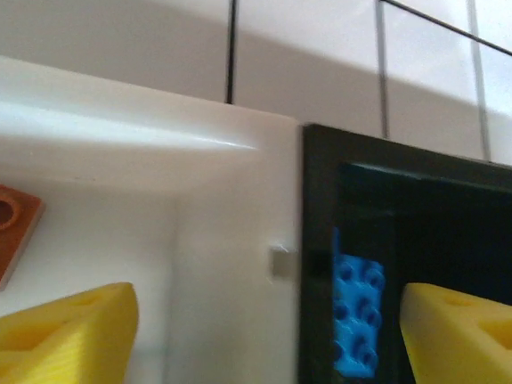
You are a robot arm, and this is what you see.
> To drag the orange-brown lego located at (10, 212) toward the middle of the image, which side of it do you hold, right or left?
right
> Suppose a robot drags the white tray located at (170, 194) a little to the left. Relative to the image, is that away from the centre or toward the centre?
away from the centre
